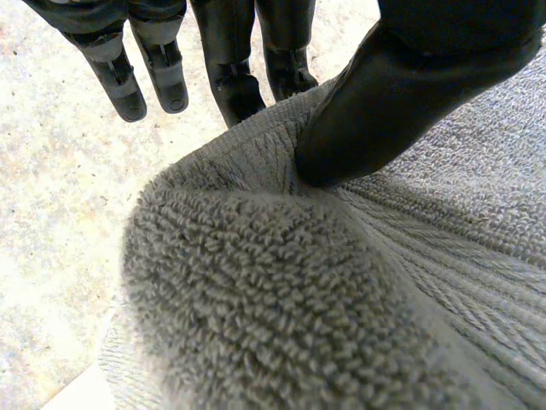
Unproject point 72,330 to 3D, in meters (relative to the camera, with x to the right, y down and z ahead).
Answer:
(-0.271, 0.165, 0.445)

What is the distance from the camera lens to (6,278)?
0.42 m

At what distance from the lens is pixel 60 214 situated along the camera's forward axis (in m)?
0.44

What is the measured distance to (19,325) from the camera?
423 millimetres

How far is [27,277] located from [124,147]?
0.681 ft

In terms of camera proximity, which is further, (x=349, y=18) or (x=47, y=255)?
(x=349, y=18)

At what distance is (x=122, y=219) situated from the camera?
468 mm

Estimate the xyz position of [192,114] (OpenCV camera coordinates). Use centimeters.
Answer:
(-12.3, -14.2, 50.4)

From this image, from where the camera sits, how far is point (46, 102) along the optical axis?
16.93 inches

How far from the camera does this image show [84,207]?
0.45 m

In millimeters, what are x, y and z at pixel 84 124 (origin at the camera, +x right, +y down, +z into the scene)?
(-255, -112, 447)

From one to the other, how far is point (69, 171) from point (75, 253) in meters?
0.11

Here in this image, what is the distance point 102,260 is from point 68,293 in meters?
0.06

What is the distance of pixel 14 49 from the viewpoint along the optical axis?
416 millimetres

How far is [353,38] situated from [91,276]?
1.947 ft

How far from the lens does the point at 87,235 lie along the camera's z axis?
45.1 centimetres

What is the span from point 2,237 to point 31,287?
0.236ft

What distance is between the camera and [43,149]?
0.43 meters

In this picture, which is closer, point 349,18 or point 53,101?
point 53,101

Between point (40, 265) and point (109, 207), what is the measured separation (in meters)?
0.11
